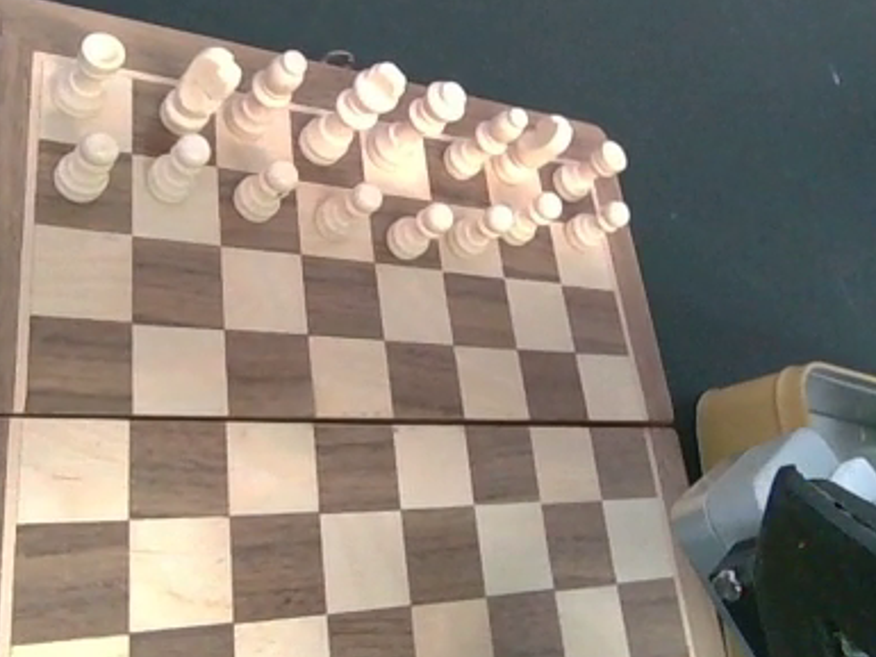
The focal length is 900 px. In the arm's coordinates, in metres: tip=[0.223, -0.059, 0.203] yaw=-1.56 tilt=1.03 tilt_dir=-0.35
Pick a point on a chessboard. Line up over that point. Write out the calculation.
Chessboard: pixel (285, 487)
Where the gripper would land: (12, 614)
Offset right in the image: about 0.076 m
Offset up in the image: about 0.040 m
Image right, in the arm's axes = (cos(yaw), sin(yaw)) = (cos(-1.56), sin(-1.56)) = (0.011, -1.000)
Image up, in the arm's axes = (-sin(yaw), cos(yaw)) = (1.000, 0.011)
Move = offset right * image right + offset up * image up = 0.076 * (0.011, -1.000) + 0.040 * (1.000, 0.011) = (0.041, -0.076) m
Goal = tip + move = (0.223, -0.059) + (0.041, -0.076) = (0.264, -0.135) m
Length of the move = sqrt(0.041^2 + (-0.076)^2) = 0.086 m
Lined up to begin with (within 0.02 m)? 0.086 >= 0.02, so no
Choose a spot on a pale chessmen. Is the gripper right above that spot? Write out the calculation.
Pale chessmen: pixel (78, 96)
Where the gripper would land: (12, 614)
Offset right in the image: about -0.009 m, ignoring height (the point only appears right of the landing spot because of the viewpoint)
Offset up in the image: about 0.153 m
Image right, in the arm's axes = (cos(yaw), sin(yaw)) = (cos(-1.56), sin(-1.56)) = (0.011, -1.000)
Image up, in the arm's axes = (-sin(yaw), cos(yaw)) = (1.000, 0.011)
Move = offset right * image right + offset up * image up = -0.009 * (0.011, -1.000) + 0.153 * (1.000, 0.011) = (0.153, 0.011) m
Goal = tip + move = (0.223, -0.059) + (0.153, 0.011) = (0.376, -0.048) m
Length of the move = sqrt(0.153^2 + 0.011^2) = 0.153 m
Lined up (within 0.02 m)? 0.153 >= 0.02, so no
